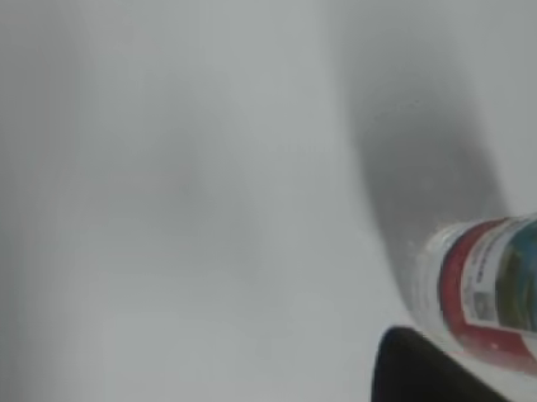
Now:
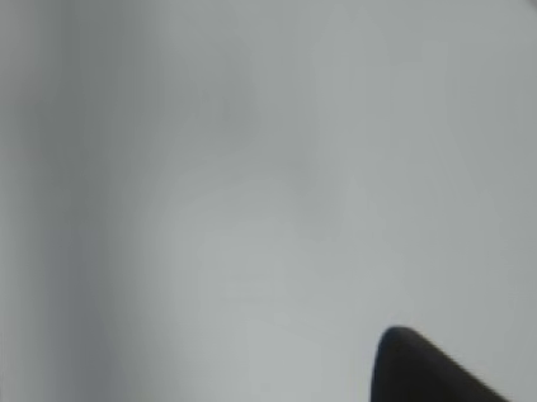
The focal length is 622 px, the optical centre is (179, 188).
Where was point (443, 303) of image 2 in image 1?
out of view
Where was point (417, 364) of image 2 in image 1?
on the gripper
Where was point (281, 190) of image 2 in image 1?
out of view
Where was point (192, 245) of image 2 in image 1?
out of view
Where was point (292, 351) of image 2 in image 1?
out of view
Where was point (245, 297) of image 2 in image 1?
out of view
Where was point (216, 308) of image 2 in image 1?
out of view
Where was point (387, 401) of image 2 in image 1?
on the gripper
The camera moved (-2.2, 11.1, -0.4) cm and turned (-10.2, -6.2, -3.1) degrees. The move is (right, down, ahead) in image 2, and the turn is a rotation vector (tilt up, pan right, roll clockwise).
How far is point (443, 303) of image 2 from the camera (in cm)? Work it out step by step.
In image 1: out of view, so can't triangulate
Depth ≈ 29.9 cm
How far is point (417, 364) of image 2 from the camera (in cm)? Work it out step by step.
In image 1: it moves with the camera, so can't triangulate
Depth ≈ 10.1 cm
